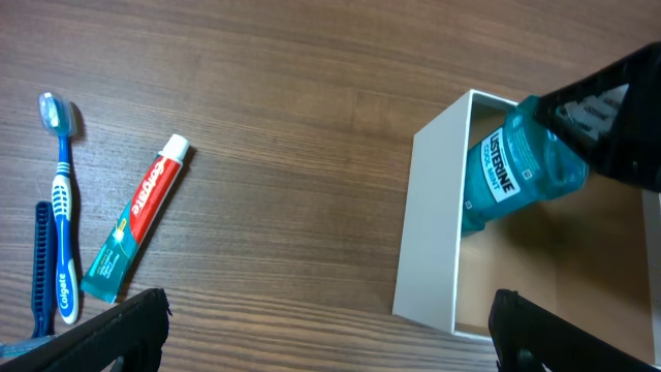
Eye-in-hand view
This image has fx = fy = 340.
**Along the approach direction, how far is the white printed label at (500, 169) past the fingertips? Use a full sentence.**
Along where the gripper points, the separation between its tips and the white printed label at (500, 169) is 15.4 centimetres.

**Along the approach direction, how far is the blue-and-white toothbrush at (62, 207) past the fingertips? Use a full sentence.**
Along where the gripper points, the separation between its tips and the blue-and-white toothbrush at (62, 207) is 16.1 centimetres.

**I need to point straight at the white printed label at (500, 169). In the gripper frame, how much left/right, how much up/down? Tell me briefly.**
Go 12.4 centimetres to the right and 2.4 centimetres down.

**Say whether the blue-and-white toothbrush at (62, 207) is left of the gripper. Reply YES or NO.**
YES

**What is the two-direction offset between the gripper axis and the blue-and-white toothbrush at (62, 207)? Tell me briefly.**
It's 21.6 centimetres to the left and 6.0 centimetres down.

